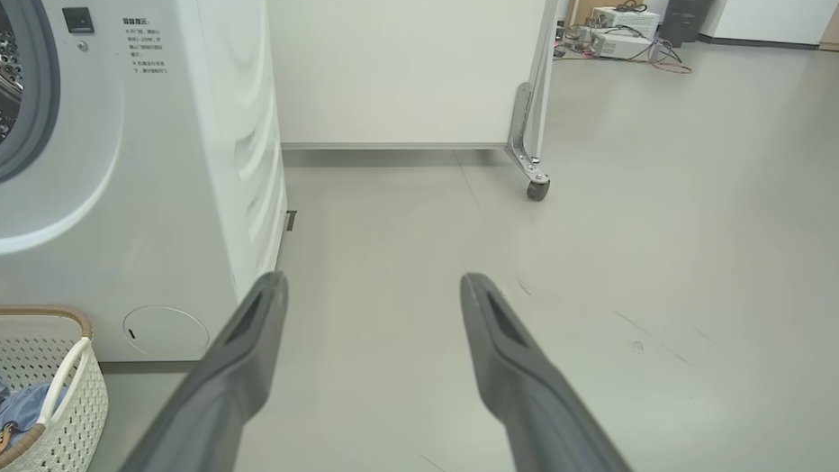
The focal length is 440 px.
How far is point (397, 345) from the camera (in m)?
0.669
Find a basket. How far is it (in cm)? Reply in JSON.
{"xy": [30, 341], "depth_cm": 54.5}
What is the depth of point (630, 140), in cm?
129.0
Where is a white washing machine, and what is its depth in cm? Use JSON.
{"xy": [30, 103], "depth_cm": 41.0}
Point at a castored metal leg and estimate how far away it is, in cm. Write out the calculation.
Pixel: (514, 148)
Opposite edges: (515, 99), (532, 199)
Apparent size = √((532 − 515)² + (199 − 99)²) = 101 px
True size ≈ 24.7 cm
Depth = focal length × true size / apparent size = 440 × 24.7 / 101 = 107.6 cm
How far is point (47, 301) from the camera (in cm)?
52.7
